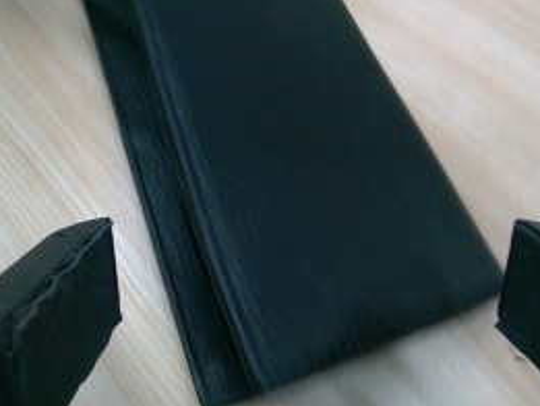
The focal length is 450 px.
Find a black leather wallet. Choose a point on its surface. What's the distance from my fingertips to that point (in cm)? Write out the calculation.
Where the fingertips would meet: pixel (303, 235), depth ≈ 11.2 cm
Black leather wallet: pixel (321, 251), depth ≈ 13.0 cm
Ahead = object depth - fingertip depth = 13.0 - 11.2 = 1.8 cm
Right of the fingertips ≈ 0.7 cm
Down from the fingertips ≈ 0.6 cm
Distance = sqrt(ahead^2 + right^2 + down^2) = sqrt(1.8^2 + 0.7^2 + 0.6^2) = 2.0 cm
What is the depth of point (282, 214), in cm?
13.4
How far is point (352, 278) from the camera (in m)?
0.127
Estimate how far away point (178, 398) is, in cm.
12.7
